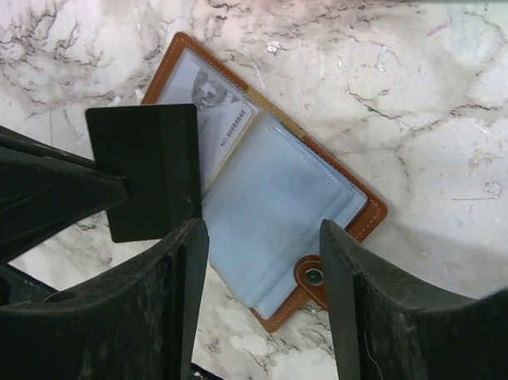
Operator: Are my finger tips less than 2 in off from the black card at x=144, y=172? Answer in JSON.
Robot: {"answer": false}
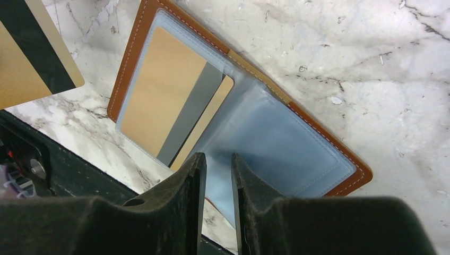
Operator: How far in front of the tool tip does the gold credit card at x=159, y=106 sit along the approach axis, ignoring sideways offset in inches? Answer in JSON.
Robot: {"answer_in": 1.2}
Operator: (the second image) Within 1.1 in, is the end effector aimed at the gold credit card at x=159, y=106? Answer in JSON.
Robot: {"answer": false}
